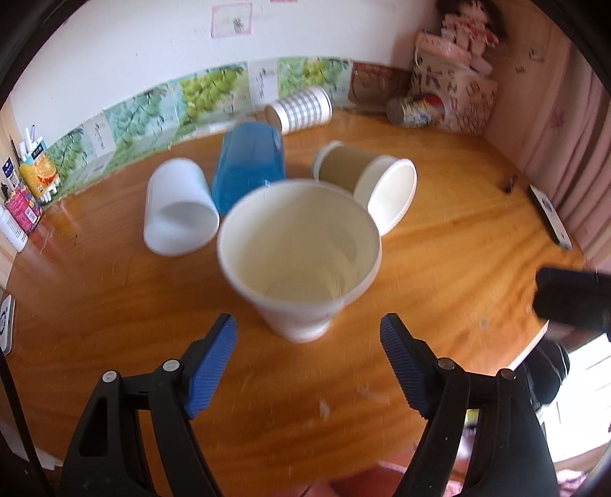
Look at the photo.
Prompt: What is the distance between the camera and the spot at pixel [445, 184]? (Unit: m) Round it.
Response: around 0.27 m

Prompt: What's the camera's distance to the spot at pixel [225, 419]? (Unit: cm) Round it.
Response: around 12 cm

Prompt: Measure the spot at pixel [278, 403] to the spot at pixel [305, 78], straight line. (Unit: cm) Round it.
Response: around 52 cm

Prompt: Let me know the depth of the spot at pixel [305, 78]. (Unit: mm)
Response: around 376 mm

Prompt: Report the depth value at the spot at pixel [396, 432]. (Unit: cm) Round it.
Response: around 12 cm

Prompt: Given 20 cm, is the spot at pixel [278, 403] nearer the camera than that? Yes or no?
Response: yes

